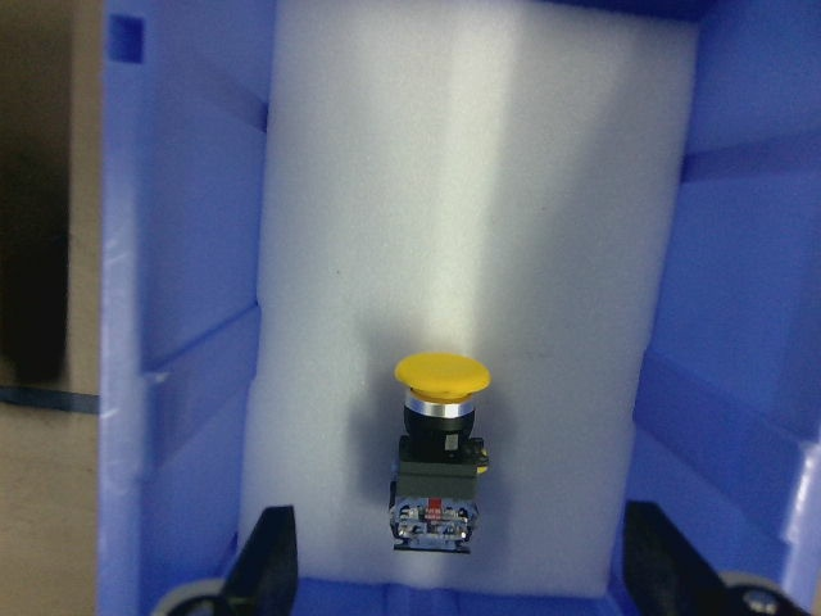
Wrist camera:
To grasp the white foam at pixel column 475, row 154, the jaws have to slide right.
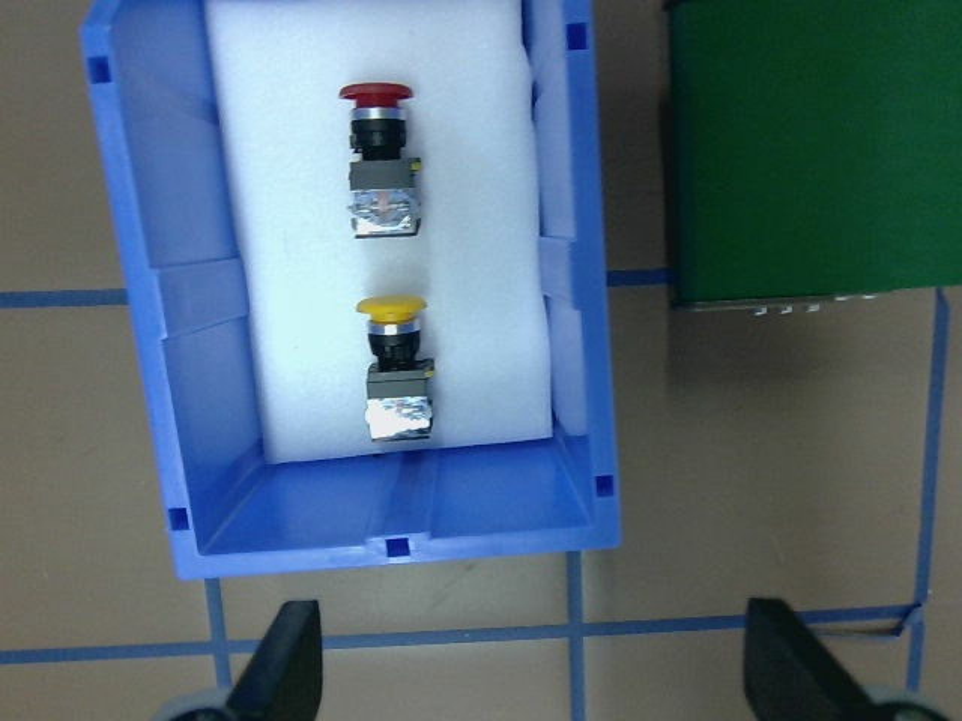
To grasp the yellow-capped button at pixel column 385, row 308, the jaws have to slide left.
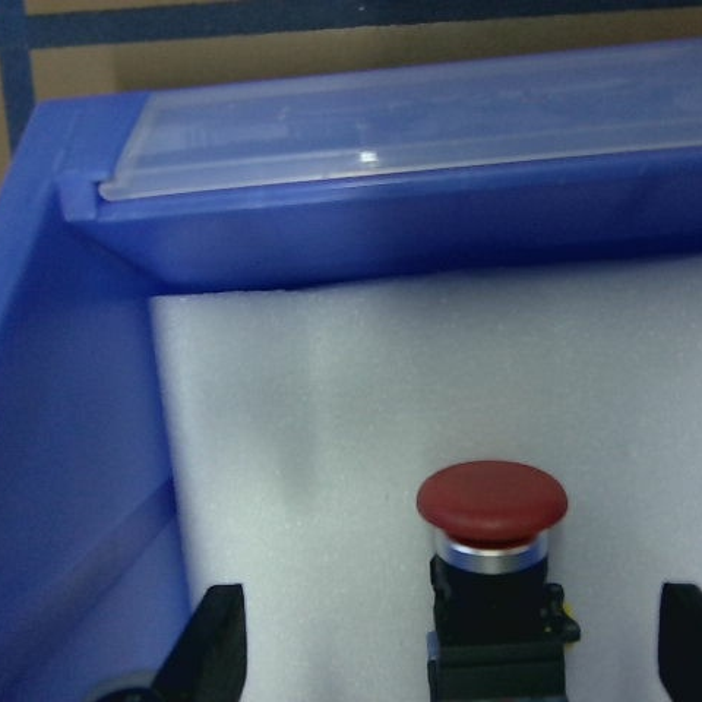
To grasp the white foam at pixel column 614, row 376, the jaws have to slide right.
